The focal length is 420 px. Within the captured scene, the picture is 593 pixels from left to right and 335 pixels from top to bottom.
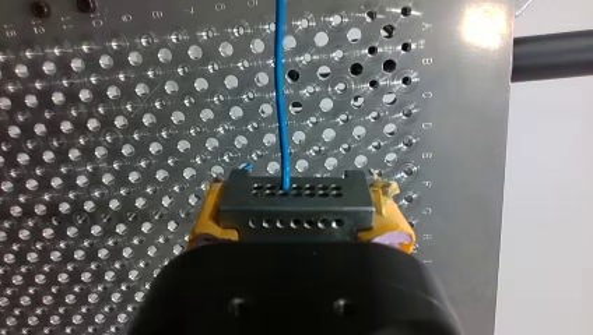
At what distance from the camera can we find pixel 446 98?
28.6cm

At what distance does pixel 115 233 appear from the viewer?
319 millimetres

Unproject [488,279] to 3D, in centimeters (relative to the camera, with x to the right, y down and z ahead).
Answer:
(15.0, 7.9, 33.3)

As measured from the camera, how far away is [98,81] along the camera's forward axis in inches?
11.08

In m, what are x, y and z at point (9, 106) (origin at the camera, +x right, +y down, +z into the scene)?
(-0.200, -0.050, 0.292)

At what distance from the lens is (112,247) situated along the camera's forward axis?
0.324m

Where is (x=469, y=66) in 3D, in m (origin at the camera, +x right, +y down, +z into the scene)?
(0.112, -0.074, 0.277)

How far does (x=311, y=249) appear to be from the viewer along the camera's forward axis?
8.7 centimetres

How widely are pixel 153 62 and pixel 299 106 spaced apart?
0.099 metres

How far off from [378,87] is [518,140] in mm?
116

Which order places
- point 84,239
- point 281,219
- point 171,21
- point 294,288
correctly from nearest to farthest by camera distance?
1. point 294,288
2. point 281,219
3. point 171,21
4. point 84,239

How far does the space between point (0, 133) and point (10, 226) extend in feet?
0.247

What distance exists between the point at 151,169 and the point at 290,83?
0.116 m

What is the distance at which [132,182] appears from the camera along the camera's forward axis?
0.304 metres

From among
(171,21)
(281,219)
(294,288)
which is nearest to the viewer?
(294,288)

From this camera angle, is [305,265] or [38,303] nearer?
[305,265]

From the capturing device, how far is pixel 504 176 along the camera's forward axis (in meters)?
0.302

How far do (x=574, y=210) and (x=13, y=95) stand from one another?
418 millimetres

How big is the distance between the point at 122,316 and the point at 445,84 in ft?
1.006

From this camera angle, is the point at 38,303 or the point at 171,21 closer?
the point at 171,21

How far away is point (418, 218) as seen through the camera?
0.319 meters

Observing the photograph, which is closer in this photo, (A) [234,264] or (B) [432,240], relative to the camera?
(A) [234,264]

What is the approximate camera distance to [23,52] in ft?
0.913
